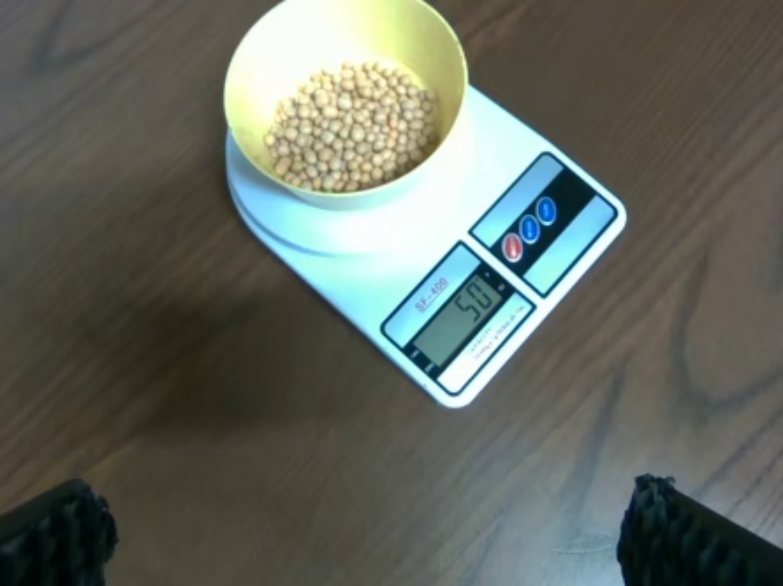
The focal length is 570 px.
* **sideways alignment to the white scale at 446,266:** 0.042 metres right
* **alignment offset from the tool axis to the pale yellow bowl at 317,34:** 0.029 metres left and 0.074 metres up
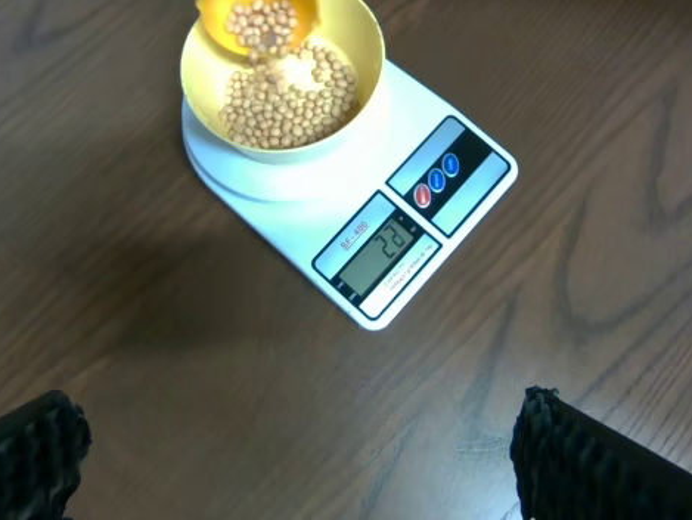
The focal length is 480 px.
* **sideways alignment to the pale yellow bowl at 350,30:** 0.030 metres right
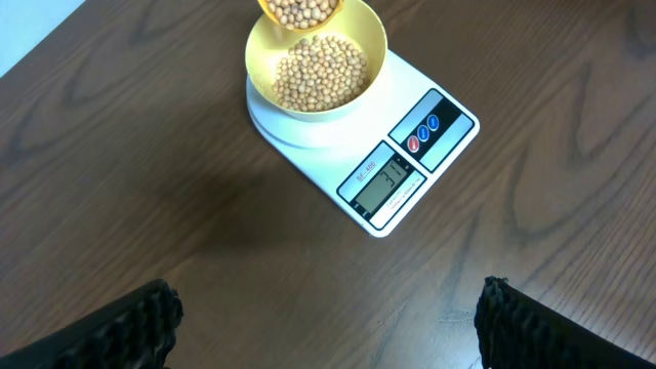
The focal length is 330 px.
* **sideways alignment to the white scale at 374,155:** 0.042 metres right
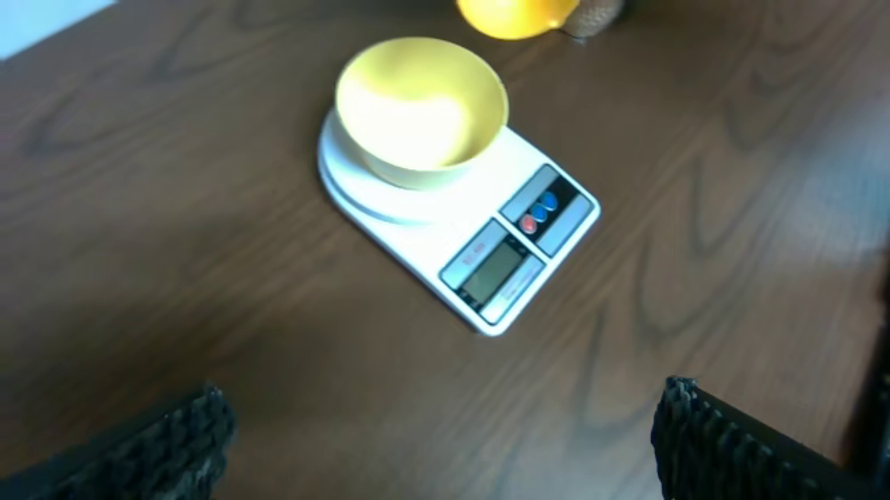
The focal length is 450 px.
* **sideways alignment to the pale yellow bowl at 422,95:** 0.022 metres left
